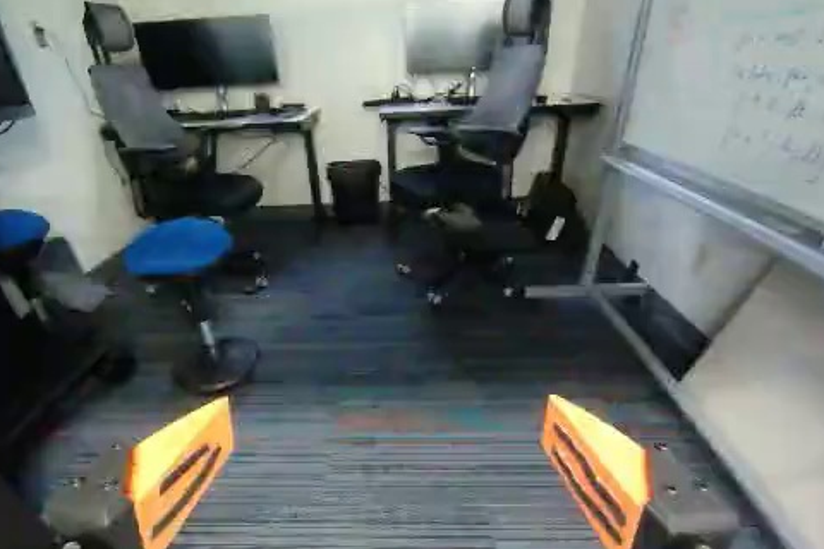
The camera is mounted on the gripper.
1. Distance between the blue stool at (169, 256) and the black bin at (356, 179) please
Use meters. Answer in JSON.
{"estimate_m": 1.848}
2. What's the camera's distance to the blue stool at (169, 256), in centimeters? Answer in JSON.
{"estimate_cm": 124.8}
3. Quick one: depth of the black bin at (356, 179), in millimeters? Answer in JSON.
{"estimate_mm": 2857}
